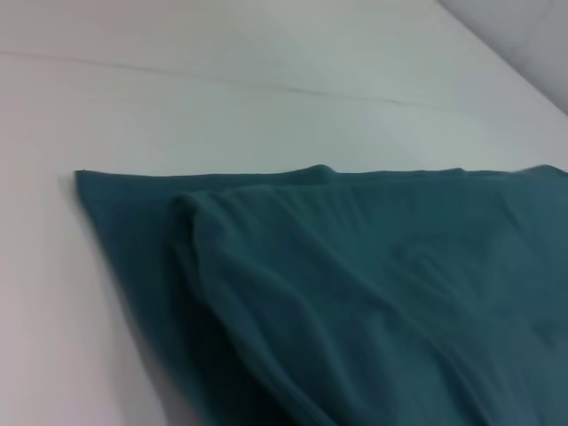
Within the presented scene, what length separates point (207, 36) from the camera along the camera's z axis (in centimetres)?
50.6

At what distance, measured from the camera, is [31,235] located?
258 mm

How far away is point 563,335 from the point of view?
1.277 feet

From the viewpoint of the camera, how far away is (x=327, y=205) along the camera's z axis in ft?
1.241

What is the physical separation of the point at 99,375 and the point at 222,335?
61 mm

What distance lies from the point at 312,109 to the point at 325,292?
23.3 centimetres

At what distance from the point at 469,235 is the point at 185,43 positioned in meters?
0.290

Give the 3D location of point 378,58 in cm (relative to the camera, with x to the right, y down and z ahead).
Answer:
(12.5, -19.8, 67.7)

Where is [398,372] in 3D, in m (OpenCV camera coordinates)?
(0.063, 0.081, 0.284)

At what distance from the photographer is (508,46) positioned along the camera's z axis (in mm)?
1009

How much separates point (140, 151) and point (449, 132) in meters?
0.381

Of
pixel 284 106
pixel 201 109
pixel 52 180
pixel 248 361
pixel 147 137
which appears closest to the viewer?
pixel 248 361

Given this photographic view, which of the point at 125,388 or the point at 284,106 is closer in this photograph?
the point at 125,388

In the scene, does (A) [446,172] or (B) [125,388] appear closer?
(B) [125,388]

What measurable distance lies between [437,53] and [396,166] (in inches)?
16.06

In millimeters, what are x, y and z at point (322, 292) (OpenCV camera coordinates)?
(25, 43, 306)

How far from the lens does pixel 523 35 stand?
0.986 meters

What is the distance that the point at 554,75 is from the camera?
0.950 metres

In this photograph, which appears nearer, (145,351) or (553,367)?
(145,351)

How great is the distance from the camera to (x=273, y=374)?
250mm

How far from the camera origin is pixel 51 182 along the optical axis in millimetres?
289

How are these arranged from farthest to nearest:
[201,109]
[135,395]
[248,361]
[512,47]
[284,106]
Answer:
1. [512,47]
2. [284,106]
3. [201,109]
4. [248,361]
5. [135,395]

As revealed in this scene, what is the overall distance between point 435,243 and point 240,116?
17.8 cm
